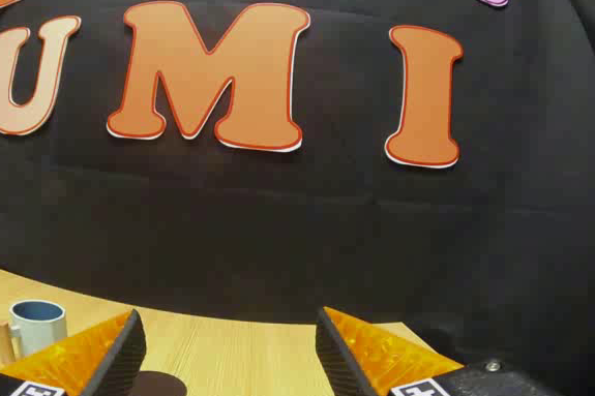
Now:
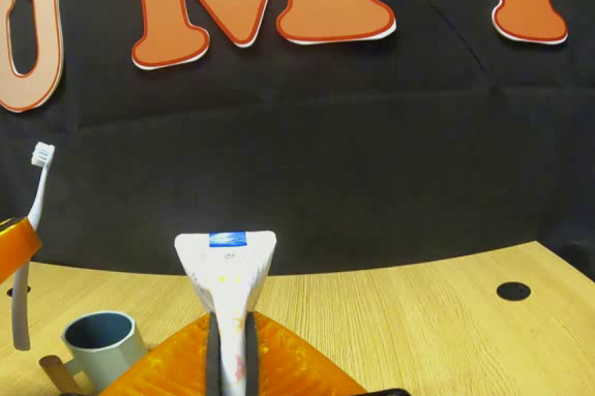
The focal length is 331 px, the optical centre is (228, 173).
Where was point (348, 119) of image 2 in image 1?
[249, 204]
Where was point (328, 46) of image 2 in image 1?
[247, 150]
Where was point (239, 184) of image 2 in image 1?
[159, 236]
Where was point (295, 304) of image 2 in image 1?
[183, 337]
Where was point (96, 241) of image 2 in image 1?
[37, 256]
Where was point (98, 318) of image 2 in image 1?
[38, 304]
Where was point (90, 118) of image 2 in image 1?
[62, 159]
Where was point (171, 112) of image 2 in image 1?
[123, 171]
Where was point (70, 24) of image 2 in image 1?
[67, 78]
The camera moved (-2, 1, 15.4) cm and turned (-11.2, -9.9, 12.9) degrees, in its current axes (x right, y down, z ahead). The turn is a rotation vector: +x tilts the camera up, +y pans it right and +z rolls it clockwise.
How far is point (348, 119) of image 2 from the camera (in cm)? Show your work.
Same point in image 1: (249, 204)
Lens distortion: too large to triangulate
Estimated depth ≈ 39.8 cm
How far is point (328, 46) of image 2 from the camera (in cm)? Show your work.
Same point in image 1: (247, 150)
Lens distortion: too large to triangulate
Estimated depth ≈ 36.8 cm
